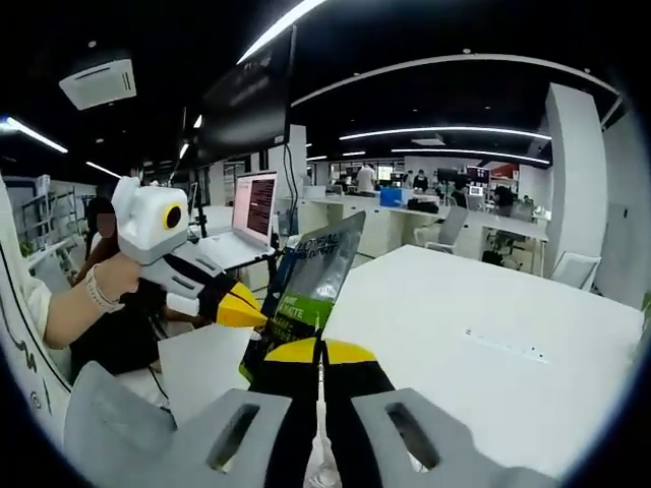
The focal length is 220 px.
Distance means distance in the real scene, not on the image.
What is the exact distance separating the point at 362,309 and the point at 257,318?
16.80 inches

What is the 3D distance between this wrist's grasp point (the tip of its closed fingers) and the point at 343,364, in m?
0.048

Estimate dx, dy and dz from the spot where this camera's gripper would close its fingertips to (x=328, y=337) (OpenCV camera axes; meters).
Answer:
(0.002, 0.153, 0.328)

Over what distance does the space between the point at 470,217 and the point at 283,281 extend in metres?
2.621

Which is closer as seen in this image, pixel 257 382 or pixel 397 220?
pixel 257 382

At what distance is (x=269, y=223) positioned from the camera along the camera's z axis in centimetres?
61.6

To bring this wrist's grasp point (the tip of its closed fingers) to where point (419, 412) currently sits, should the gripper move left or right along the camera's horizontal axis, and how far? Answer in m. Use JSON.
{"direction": "right", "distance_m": 0.018}

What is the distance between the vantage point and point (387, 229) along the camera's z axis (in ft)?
8.493

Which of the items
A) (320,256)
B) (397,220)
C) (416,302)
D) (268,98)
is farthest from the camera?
(397,220)

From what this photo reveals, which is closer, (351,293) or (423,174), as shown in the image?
(351,293)

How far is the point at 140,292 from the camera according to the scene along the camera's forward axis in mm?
147

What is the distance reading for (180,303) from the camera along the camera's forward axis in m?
0.159

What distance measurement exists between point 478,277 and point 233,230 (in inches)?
40.21

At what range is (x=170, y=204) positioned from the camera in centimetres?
16.2

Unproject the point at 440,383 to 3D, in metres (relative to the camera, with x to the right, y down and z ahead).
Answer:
(0.216, 0.253, 0.287)

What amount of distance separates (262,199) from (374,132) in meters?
4.898

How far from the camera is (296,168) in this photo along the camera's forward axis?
455.6 centimetres

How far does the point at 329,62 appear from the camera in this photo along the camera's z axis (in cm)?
212.7

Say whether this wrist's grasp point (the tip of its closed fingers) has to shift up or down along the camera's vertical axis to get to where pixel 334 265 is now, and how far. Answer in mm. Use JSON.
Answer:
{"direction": "up", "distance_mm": 41}

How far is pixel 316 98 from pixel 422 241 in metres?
3.174

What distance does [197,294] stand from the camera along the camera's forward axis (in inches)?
6.63

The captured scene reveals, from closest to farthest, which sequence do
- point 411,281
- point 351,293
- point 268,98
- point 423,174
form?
1. point 268,98
2. point 351,293
3. point 411,281
4. point 423,174

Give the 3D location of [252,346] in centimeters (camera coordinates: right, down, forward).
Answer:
(-6.5, 9.5, 17.8)

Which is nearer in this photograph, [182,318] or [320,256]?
[320,256]

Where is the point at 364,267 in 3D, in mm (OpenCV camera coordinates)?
(168, 91, 842)

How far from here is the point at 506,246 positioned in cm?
231.5

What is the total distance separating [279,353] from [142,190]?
0.196m
